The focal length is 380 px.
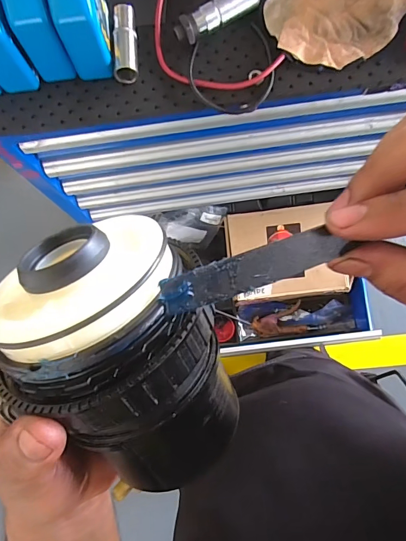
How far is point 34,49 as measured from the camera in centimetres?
43.1

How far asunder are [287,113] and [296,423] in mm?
395

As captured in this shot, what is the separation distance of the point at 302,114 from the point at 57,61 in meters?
0.312

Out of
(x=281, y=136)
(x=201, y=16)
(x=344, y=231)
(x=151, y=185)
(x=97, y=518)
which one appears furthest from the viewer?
(x=151, y=185)

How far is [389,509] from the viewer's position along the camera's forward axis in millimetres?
222

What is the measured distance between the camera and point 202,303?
0.141 metres

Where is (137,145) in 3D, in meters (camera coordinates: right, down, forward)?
(-0.104, -0.193, 0.605)

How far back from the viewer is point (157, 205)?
0.827m

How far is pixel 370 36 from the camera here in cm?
45.8

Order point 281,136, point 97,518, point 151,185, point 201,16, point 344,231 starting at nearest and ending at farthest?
point 344,231
point 97,518
point 201,16
point 281,136
point 151,185

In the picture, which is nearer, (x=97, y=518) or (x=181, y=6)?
(x=97, y=518)

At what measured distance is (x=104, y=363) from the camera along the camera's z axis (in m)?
0.127

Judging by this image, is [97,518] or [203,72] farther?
[203,72]

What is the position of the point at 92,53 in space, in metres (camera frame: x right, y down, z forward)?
(-0.121, -0.235, 0.427)

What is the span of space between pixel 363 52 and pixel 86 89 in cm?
32.5

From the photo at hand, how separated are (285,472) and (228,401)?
0.497 feet

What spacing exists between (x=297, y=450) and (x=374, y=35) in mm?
454

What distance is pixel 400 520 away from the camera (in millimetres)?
213

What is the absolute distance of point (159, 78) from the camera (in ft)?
1.545

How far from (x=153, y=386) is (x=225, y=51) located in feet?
1.505

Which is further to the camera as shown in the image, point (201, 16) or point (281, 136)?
point (281, 136)

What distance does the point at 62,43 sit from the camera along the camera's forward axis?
0.416 metres

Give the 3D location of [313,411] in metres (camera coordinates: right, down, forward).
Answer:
(0.102, 0.132, 0.344)
